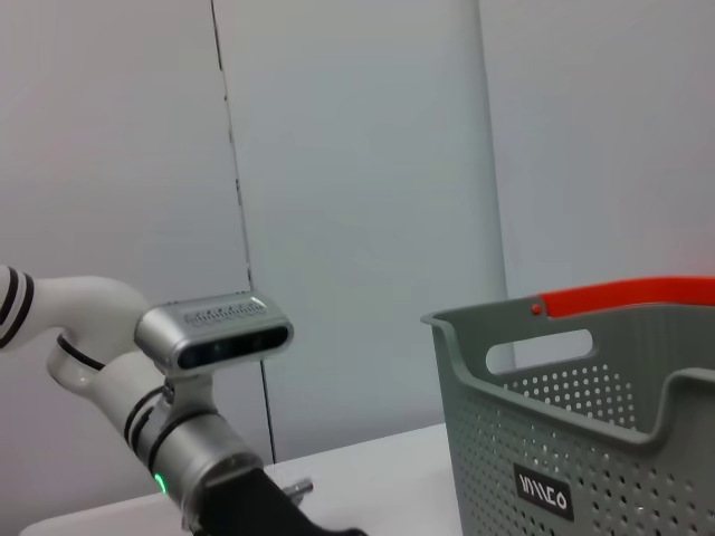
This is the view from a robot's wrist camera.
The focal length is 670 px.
Of the two, the surface at 474,246 and the surface at 148,325, which is closest to the camera?
The surface at 148,325 is nearer the lens.
Of the two, the surface at 237,18 and the surface at 664,86, which is closest to the camera?
The surface at 664,86 is nearer the lens.
Estimate depth: the surface at 286,139.
Close to 867 millimeters.
Tell me how far into the scene the surface at 555,274 sits, measured from the camera.
I'd say 843 millimeters.
So how far away from us is the surface at 408,31 in this picture?
Approximately 897 millimeters.
Based on this photo, what's the distance between the surface at 664,86 and the surface at 148,325?
The distance is about 517 millimeters.
Let me check the distance from the surface at 408,31 to the surface at 474,246.
That's roughly 302 millimeters.
